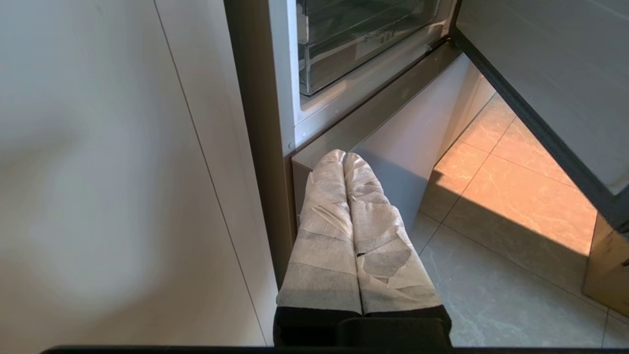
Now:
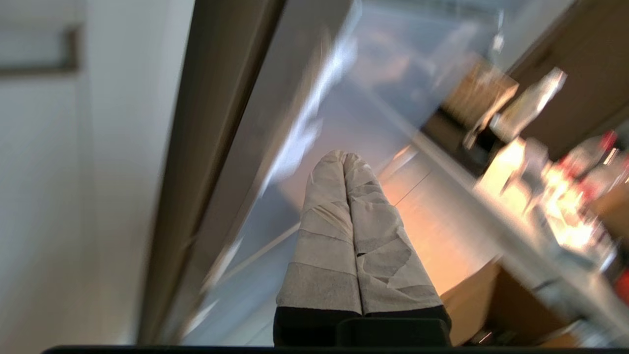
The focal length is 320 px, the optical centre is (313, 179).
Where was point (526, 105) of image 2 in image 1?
out of view
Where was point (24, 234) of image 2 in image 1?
[144, 65]
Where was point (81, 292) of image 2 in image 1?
[207, 163]
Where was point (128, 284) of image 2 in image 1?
[244, 173]
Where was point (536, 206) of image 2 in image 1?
out of view
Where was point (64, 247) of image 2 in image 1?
[178, 94]
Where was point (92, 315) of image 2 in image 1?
[224, 201]
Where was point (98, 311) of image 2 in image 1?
[228, 199]
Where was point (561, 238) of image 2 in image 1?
out of view
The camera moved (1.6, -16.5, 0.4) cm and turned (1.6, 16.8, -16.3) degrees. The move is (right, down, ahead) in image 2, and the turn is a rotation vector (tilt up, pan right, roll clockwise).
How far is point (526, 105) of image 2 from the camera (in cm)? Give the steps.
Match in image 1: out of view, so can't triangulate
Depth by eye ≈ 103.4 cm
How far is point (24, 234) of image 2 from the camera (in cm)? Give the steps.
Match in image 1: (144, 65)
Lens distortion: small
With the camera's turn undone = (144, 65) rotated by (-1.6, -16.8, 16.3) degrees = (53, -15)
Parallax in y = -15 - 234 = -249 px
Pixels from centre = -15 - 179 = -194 px
Depth = (focal length · move down - pixels from centre · move ahead) / parallax = (320 · (-16.5) - (-194) · 0.4) / (-249) = (-5280 - (-77.6)) / (-249) = -5202.4 / (-249) = 20.9 cm
